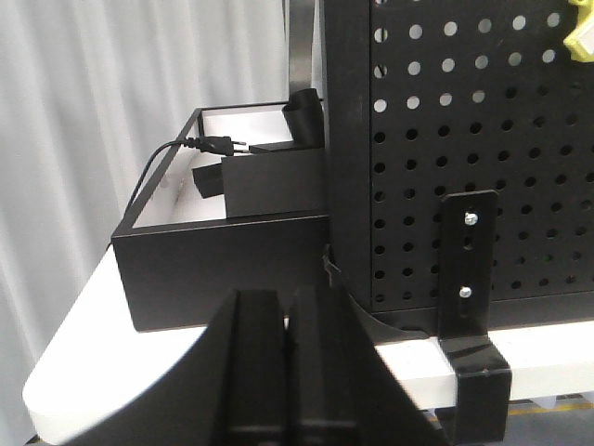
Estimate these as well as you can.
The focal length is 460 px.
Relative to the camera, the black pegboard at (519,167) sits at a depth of 23 centimetres.
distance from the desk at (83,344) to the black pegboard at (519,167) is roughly 28 centimetres
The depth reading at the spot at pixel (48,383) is 27 centimetres.
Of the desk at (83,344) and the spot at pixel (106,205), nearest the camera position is the desk at (83,344).
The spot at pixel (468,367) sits 25 centimetres from the camera.
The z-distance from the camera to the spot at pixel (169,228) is 28 centimetres.
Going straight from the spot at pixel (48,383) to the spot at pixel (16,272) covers 90 centimetres.
